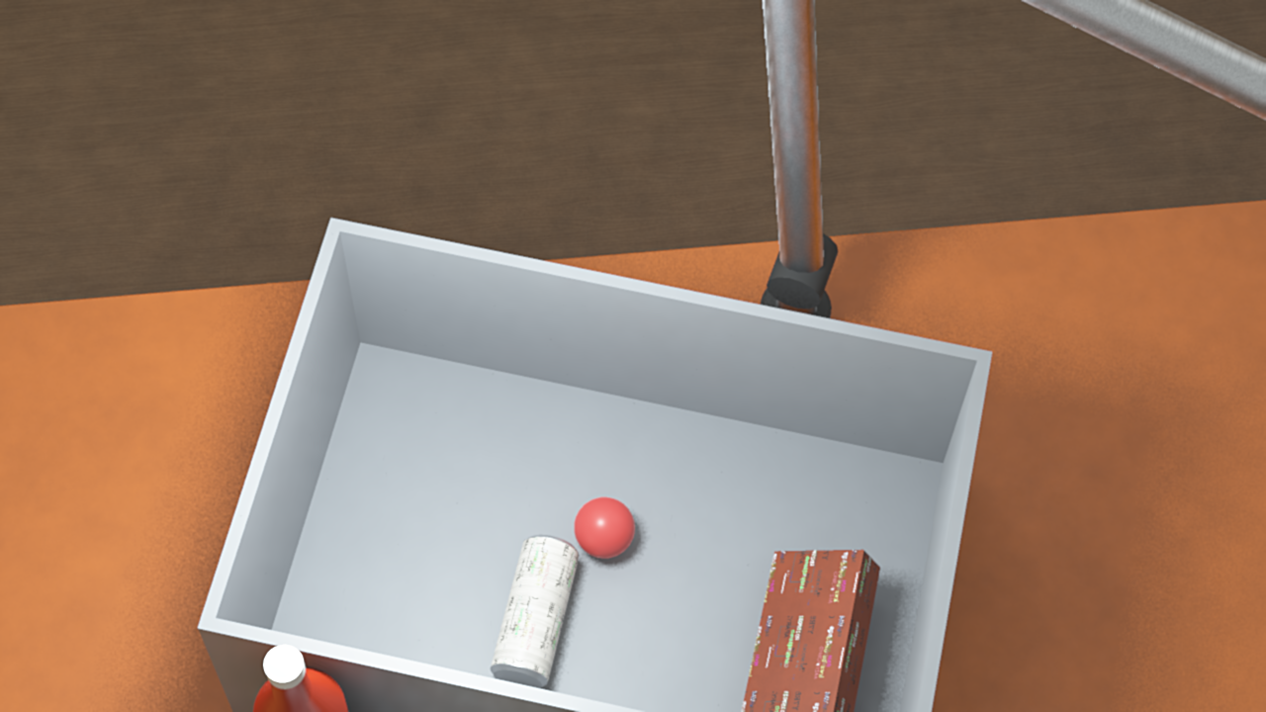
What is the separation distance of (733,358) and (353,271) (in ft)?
1.18

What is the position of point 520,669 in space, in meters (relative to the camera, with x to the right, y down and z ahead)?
(-0.100, 0.280, 2.080)

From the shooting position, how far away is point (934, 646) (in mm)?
1921

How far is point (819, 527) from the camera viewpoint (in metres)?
2.20

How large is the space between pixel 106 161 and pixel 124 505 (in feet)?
3.31

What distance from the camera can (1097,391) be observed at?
2.28 meters

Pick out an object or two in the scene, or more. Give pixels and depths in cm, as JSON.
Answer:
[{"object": "ball", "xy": [604, 527], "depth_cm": 214.0}]

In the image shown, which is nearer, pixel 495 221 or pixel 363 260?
pixel 363 260

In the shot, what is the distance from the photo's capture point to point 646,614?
2.16m

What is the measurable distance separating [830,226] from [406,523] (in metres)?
1.05

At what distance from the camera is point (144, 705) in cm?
211.4

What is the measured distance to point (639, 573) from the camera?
2178 mm

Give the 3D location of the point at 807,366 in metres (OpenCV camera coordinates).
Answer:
(0.159, 0.009, 2.121)

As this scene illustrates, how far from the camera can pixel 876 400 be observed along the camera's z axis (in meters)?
2.15

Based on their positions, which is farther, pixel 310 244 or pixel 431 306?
pixel 310 244

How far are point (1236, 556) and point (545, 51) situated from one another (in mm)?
1353

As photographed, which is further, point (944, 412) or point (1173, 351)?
point (1173, 351)

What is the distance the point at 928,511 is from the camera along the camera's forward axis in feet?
7.26
